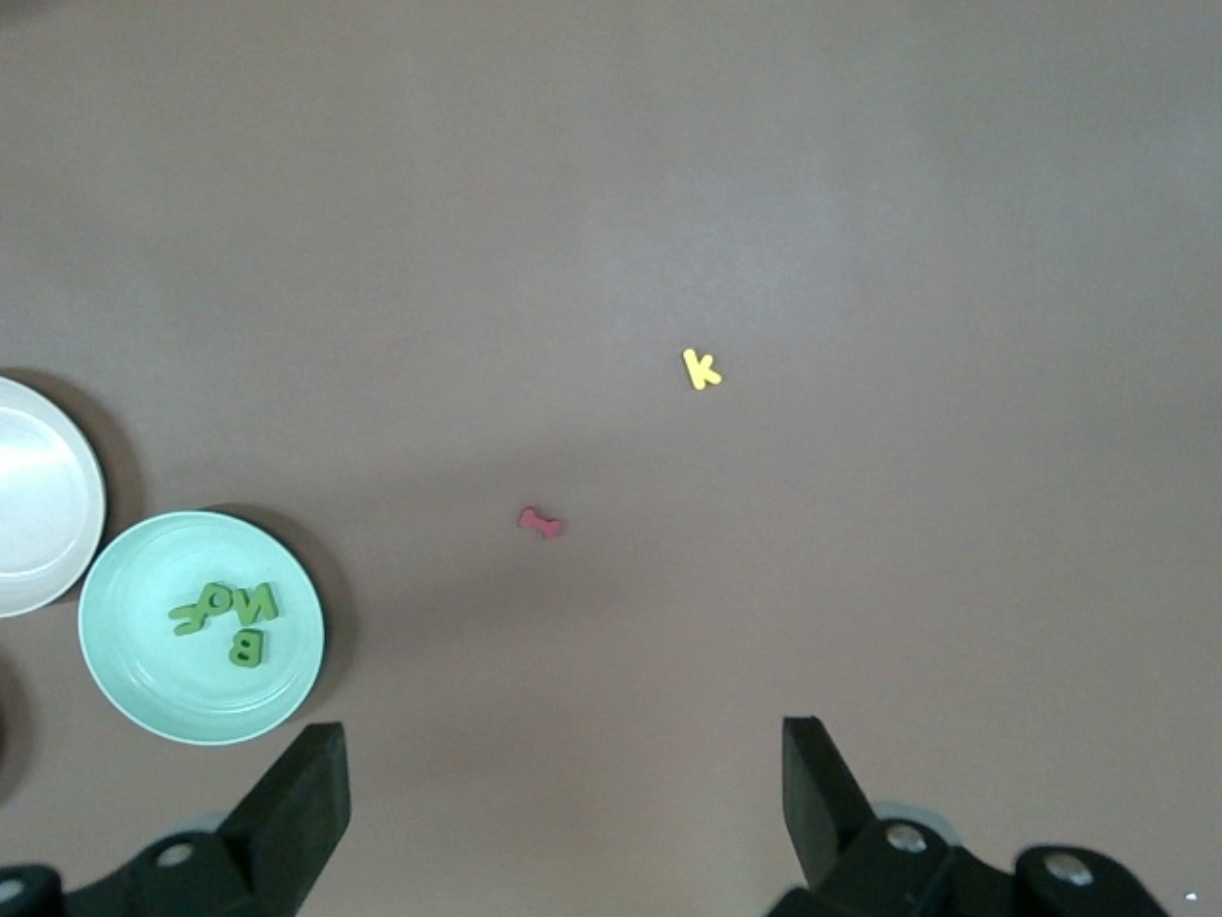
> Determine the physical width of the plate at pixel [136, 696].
197 mm.
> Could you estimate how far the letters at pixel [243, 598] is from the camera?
608 mm.
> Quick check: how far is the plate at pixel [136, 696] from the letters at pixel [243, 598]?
123 mm.
